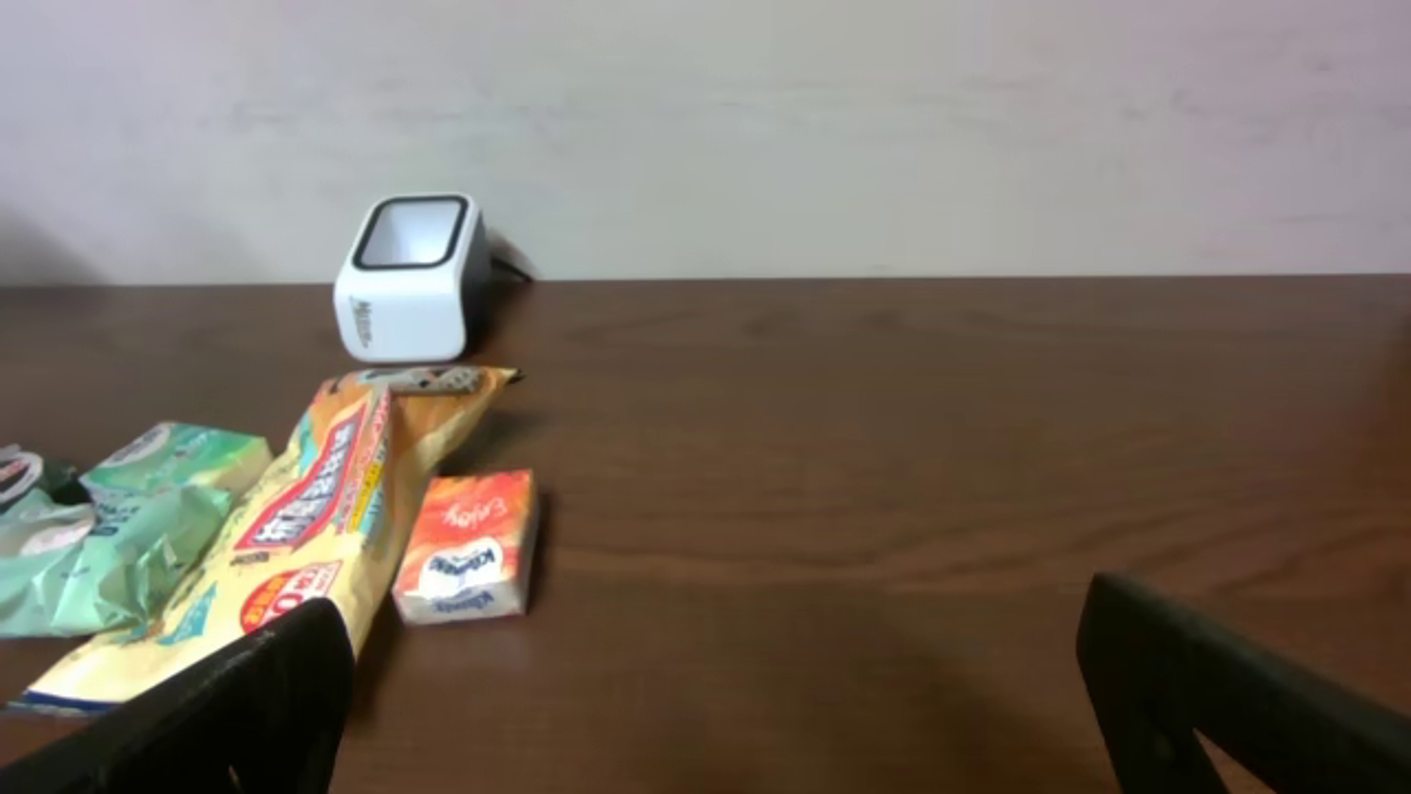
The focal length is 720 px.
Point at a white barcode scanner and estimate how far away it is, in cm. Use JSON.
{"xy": [408, 274], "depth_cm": 48.3}
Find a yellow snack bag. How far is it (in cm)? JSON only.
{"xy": [289, 530], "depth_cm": 30.9}
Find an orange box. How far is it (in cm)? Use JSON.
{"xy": [466, 548], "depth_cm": 30.5}
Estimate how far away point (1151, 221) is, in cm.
56.7
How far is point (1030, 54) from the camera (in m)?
0.511
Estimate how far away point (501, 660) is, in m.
0.288
